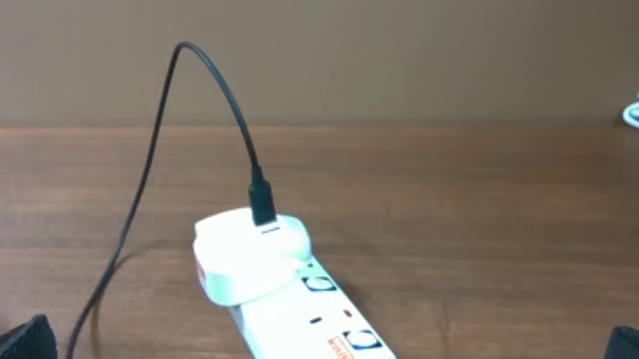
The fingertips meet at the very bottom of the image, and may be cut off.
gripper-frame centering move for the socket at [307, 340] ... left by 1.3 cm, down by 15.5 cm
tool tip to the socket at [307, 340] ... 22.8 cm
